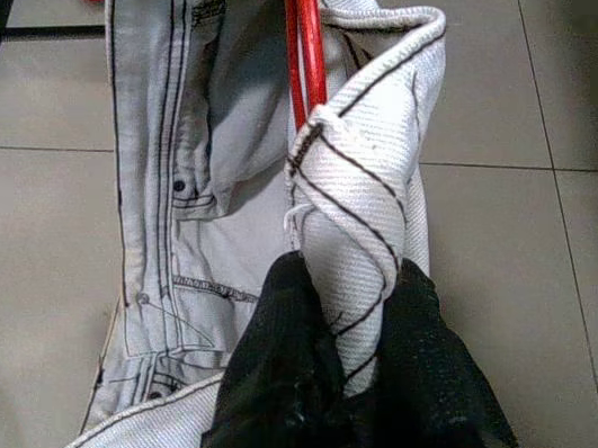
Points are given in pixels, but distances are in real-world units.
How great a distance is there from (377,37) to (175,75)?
0.294ft

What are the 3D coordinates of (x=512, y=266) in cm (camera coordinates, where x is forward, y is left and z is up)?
(64.7, -30.5, -6.0)

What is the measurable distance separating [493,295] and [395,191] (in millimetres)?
632

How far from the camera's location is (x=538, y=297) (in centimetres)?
63.0

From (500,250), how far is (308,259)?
2.150 ft

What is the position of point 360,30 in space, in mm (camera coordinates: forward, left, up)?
(90, -12, 38)

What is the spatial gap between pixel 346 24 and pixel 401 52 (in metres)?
0.028

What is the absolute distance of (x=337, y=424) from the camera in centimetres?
6.1

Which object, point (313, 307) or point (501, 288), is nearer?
point (313, 307)

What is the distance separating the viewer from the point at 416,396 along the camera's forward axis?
0.192 feet

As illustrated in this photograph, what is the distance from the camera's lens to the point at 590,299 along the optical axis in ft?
2.063

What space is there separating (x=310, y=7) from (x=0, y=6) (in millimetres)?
1000

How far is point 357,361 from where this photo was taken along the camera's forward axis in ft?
0.219

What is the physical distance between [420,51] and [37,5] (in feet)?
3.282

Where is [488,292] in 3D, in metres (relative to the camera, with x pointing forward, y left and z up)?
(0.633, -0.263, -0.095)

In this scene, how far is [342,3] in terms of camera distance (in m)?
0.091

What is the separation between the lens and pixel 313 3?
8.0 cm

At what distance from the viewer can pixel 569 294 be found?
24.86 inches

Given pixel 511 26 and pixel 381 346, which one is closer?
pixel 381 346

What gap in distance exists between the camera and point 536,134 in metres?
0.734
